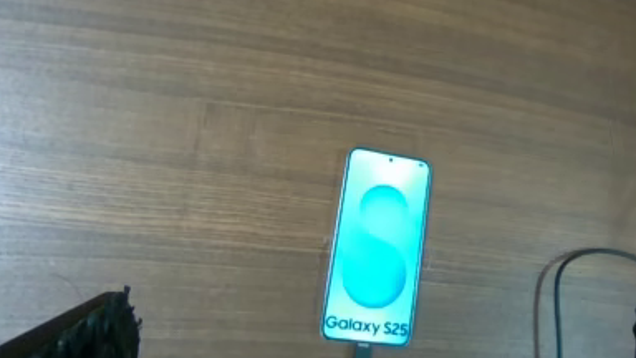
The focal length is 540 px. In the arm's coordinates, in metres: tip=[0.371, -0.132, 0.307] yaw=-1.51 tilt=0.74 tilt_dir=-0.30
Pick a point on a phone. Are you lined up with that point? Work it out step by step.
Phone: at (380, 232)
Going straight down, the gripper lands at: (257, 274)
Error right in the picture ≈ 0.092 m
Error up in the picture ≈ 0.033 m
Picture right, in the arm's axes = (cos(yaw), sin(yaw)) = (cos(-1.51), sin(-1.51)) = (0.061, -0.998)
Picture up, in the arm's axes = (-sin(yaw), cos(yaw)) = (0.998, 0.061)
Move = error right * picture right + error up * picture up = 0.092 * (0.061, -0.998) + 0.033 * (0.998, 0.061) = (0.039, -0.090) m
Goal = tip + move = (0.371, -0.132) + (0.039, -0.090) = (0.410, -0.222) m
Length of the move = sqrt(0.039^2 + (-0.090)^2) = 0.098 m
Lined up (within 0.02 m)? 0.098 >= 0.02, so no
